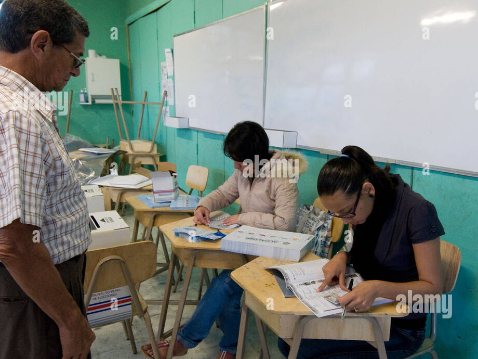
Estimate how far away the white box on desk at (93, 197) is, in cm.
279.1
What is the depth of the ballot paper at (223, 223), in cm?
233.1
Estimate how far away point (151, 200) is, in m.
2.773
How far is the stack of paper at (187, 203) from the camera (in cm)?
282.0
